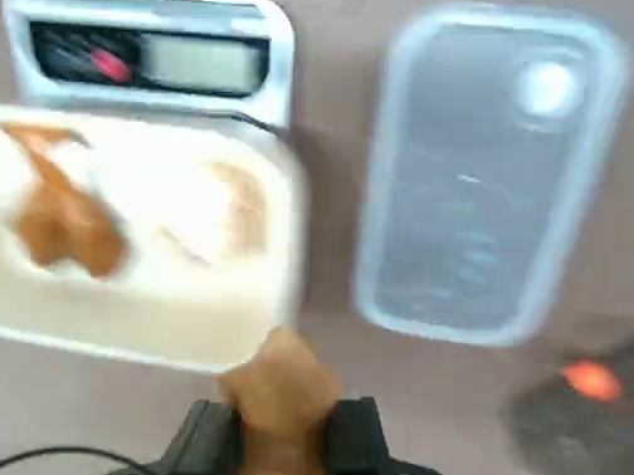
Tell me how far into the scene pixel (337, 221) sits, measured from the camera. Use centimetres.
29.8 centimetres.

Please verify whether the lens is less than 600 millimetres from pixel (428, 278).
Yes.

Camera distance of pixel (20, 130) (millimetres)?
240 millimetres.

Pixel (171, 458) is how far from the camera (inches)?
4.2 inches.

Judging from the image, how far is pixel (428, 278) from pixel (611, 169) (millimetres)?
116 millimetres.

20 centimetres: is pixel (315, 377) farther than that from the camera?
No.

